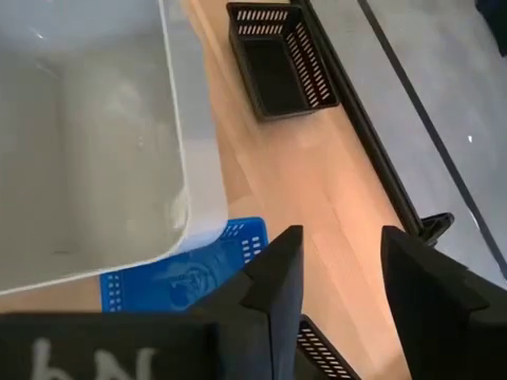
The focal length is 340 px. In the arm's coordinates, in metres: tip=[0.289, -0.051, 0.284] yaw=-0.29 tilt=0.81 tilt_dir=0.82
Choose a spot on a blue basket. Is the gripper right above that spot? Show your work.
Blue basket: pixel (183, 277)
Spot straight below the gripper: (197, 292)
Offset right in the image ≈ -0.018 m
Offset up in the image ≈ 0.015 m
Image right, in the arm's axes = (cos(yaw), sin(yaw)) = (cos(-0.29), sin(-0.29)) = (0.958, -0.286)
Image up, in the arm's axes = (-sin(yaw), cos(yaw)) = (0.286, 0.958)
Move = offset right * image right + offset up * image up = -0.018 * (0.958, -0.286) + 0.015 * (0.286, 0.958) = (-0.013, 0.020) m
Goal = tip + move = (0.289, -0.051) + (-0.013, 0.020) = (0.276, -0.031) m
Distance to move = sqrt((-0.013)^2 + 0.020^2) = 0.024 m
Lined up (within 0.02 m)? 0.024 >= 0.02, so no
